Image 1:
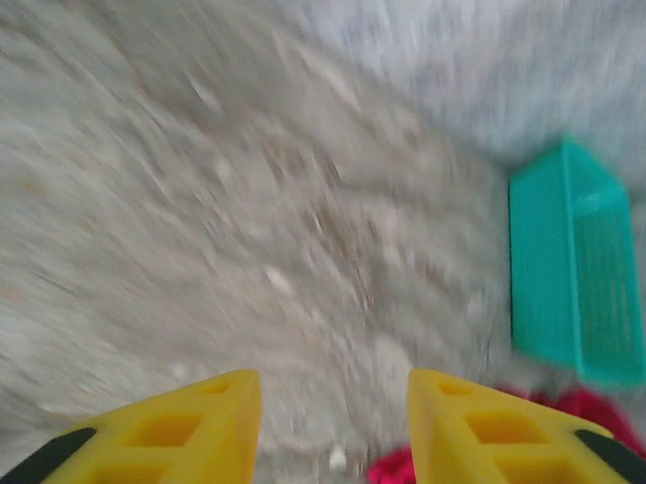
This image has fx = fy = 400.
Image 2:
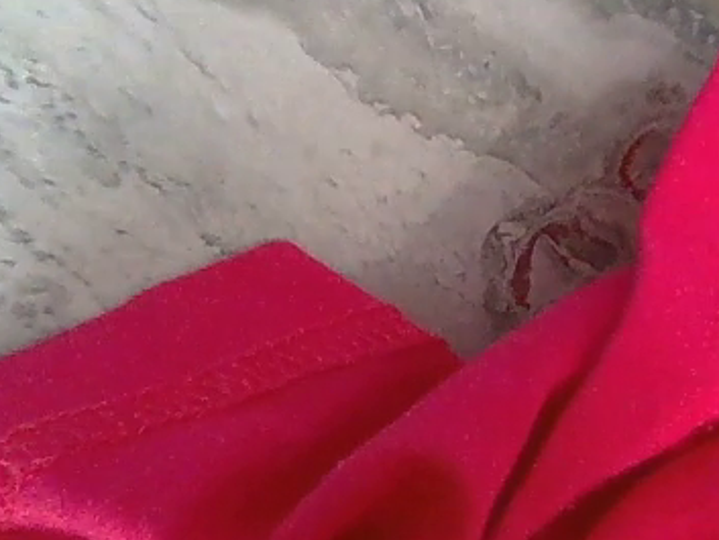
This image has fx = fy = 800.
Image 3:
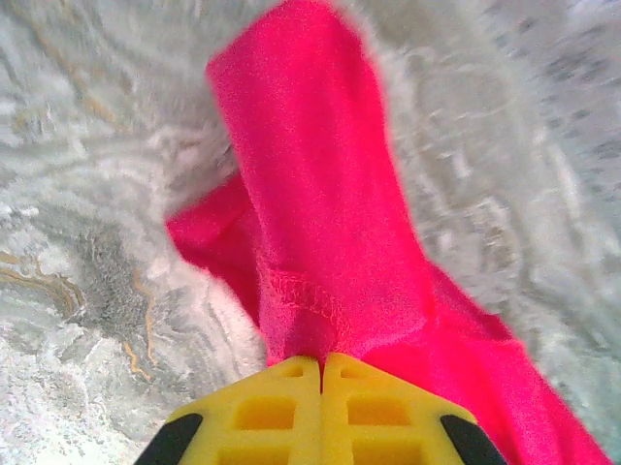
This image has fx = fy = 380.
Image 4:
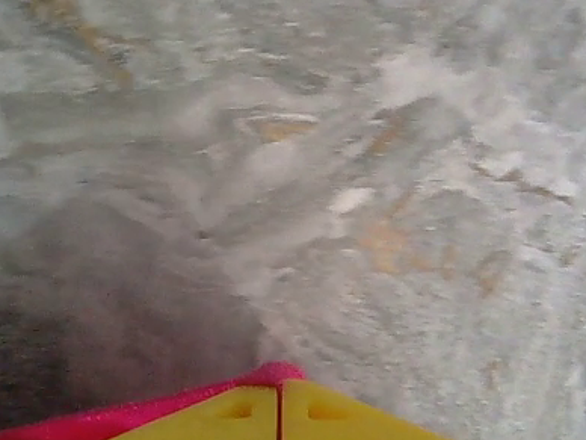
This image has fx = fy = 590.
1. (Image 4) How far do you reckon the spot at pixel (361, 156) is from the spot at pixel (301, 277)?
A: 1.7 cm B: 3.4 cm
B
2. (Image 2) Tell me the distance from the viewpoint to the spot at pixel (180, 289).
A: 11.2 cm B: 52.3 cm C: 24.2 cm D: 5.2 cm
A
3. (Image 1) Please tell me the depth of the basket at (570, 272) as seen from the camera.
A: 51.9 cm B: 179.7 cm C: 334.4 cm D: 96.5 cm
A
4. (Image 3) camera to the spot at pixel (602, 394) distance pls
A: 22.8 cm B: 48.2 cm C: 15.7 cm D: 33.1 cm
B
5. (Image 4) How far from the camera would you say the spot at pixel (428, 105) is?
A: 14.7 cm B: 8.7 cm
A
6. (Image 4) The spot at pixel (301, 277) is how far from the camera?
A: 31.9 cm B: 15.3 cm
B
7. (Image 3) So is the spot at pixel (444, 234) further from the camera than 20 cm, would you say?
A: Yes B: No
A
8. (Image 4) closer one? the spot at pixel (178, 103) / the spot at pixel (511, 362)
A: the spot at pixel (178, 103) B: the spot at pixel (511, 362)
A
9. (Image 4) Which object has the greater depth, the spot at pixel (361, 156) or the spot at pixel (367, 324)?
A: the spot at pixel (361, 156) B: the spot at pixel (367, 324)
B
